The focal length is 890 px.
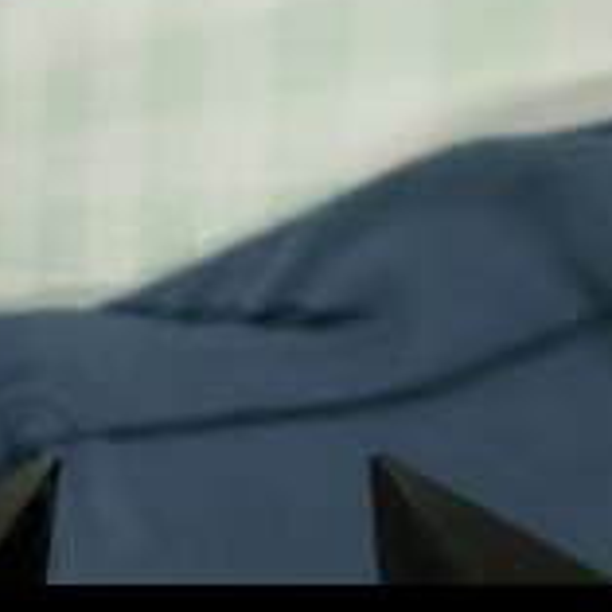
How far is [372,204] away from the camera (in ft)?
1.173

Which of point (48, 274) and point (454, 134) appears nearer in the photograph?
point (454, 134)

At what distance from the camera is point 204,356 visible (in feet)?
1.307

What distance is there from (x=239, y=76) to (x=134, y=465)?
188mm

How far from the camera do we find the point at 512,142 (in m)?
0.324

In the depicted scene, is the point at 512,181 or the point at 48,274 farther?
the point at 48,274

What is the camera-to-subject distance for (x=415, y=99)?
0.348 meters

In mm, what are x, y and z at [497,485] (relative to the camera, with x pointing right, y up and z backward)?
(68, -64, -331)

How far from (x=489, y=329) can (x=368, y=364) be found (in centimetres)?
5.1

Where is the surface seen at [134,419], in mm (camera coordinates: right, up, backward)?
(-81, -54, -419)

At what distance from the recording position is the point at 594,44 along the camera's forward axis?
310mm

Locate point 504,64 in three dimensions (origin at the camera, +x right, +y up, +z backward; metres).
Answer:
(0.070, 0.086, -0.327)

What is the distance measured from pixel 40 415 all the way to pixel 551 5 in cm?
30.1

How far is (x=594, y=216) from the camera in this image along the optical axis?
1.011 ft

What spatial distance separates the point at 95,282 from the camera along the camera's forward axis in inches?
17.66

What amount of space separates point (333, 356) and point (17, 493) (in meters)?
0.211

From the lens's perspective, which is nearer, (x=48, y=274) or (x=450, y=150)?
(x=450, y=150)

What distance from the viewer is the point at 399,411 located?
0.351 meters

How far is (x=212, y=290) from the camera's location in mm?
403

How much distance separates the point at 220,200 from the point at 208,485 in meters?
0.128

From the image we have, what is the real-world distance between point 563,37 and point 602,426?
132 millimetres
